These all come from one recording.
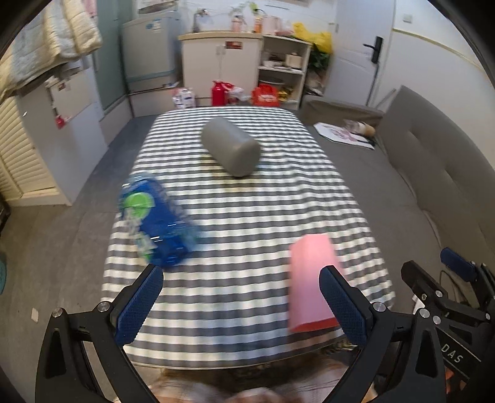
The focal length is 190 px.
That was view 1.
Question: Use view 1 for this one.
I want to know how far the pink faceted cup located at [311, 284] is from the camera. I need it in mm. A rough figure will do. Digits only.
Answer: 160

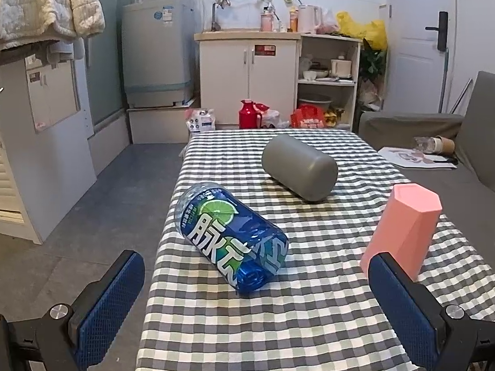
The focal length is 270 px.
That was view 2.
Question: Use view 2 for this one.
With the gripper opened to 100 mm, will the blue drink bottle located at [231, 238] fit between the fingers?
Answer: yes

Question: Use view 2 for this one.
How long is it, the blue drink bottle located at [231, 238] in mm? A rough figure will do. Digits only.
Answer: 123

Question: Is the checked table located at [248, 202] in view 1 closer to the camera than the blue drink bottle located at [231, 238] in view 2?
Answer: no

